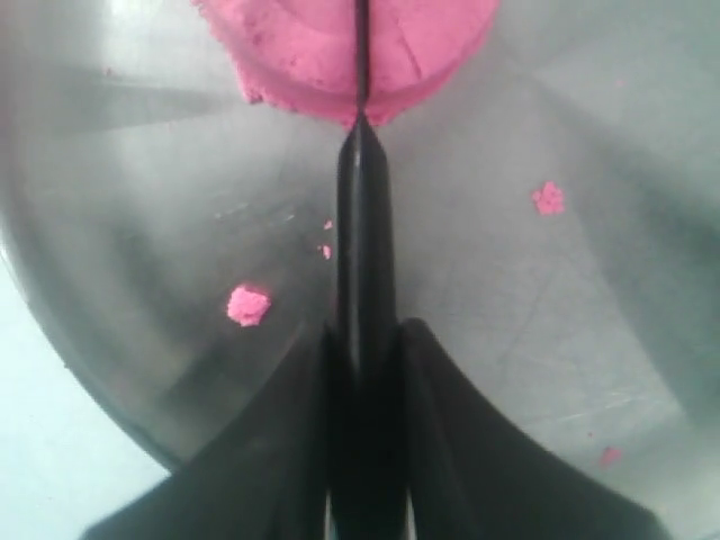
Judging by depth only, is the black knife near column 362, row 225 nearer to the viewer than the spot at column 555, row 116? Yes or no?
yes
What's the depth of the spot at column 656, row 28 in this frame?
Roughly 14.7 centimetres.
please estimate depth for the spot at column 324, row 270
Looks like 13.6 centimetres.
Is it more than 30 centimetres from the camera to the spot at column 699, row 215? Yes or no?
no
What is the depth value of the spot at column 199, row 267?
That's 13.4 centimetres.
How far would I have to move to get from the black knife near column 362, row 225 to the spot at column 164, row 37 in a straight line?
approx 6.9 centimetres
